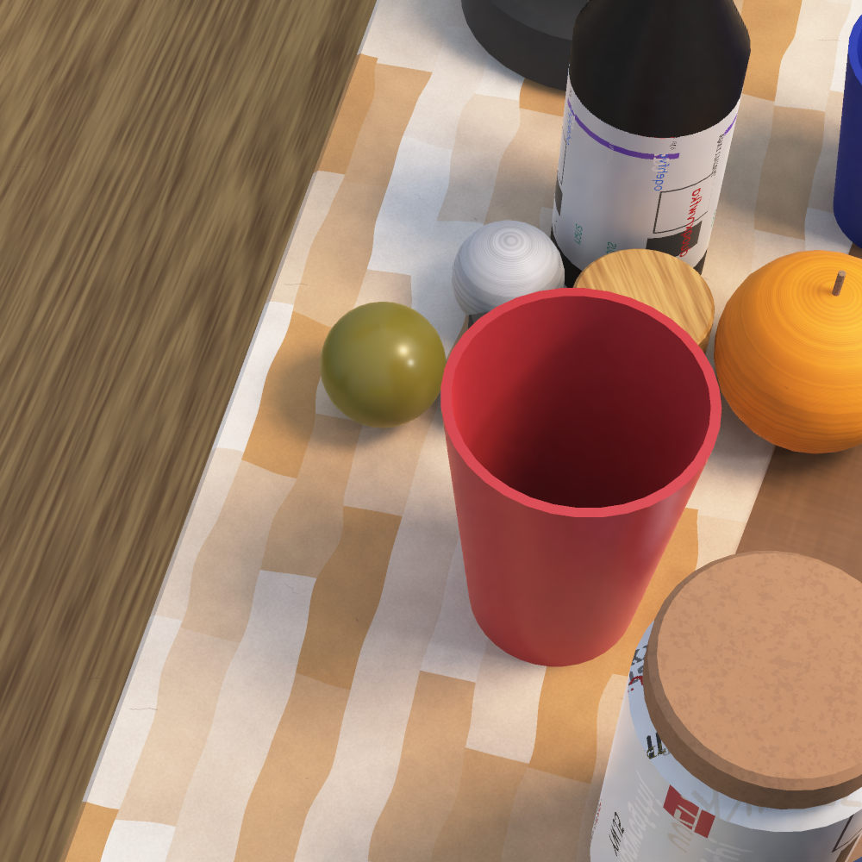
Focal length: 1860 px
Say whether the ball at (504, 265) is located less than 41 centimetres from the camera that shot this.
Nope

Please tell me the depth of the cup at (574, 440) as seen from the camera.
About 58.5 centimetres

Could you estimate how much farther the spot at pixel (517, 384) is from the camera than the spot at pixel (700, 813)?
About 11.3 centimetres

